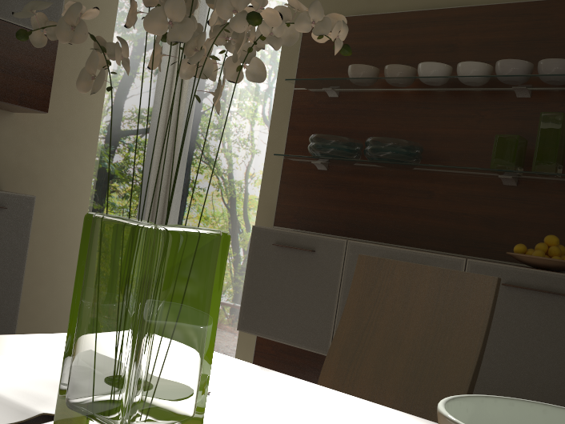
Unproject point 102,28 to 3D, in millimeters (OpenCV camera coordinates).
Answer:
(-1099, -1117, 4376)

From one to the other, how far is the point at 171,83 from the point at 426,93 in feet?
6.73

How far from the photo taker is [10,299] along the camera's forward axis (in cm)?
371

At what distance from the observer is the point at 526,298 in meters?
2.81

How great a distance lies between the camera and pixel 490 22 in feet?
11.2

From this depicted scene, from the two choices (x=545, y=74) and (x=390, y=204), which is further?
(x=390, y=204)

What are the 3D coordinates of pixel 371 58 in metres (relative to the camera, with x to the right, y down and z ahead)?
(0.48, -0.82, 3.82)

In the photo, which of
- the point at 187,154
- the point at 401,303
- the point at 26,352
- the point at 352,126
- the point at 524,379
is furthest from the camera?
the point at 187,154

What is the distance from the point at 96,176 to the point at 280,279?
164 cm

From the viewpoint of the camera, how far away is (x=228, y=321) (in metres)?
4.48

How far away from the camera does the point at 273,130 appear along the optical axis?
4265 mm

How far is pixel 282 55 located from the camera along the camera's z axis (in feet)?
14.1

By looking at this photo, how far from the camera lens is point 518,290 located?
112 inches

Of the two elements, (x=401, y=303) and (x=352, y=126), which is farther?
(x=352, y=126)

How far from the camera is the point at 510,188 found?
326cm

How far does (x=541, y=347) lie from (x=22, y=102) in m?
2.74

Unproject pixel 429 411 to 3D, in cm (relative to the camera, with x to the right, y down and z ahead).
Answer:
(30, 41, 145)

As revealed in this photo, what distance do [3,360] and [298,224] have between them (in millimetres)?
3001

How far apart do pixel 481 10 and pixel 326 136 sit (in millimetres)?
961

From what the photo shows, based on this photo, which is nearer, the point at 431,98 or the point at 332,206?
the point at 431,98

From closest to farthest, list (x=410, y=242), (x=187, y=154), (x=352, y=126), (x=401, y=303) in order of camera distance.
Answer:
(x=401, y=303) → (x=410, y=242) → (x=352, y=126) → (x=187, y=154)

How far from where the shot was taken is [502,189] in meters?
3.28

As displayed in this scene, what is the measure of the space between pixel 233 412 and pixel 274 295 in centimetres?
265
